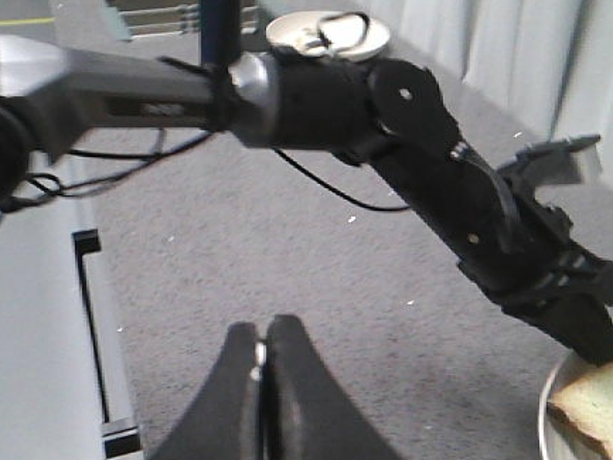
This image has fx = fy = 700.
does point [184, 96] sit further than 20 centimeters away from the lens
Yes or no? yes
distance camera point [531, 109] 102.4 centimeters
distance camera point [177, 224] 79.0 centimeters
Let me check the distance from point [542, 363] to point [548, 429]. 8.5 centimeters
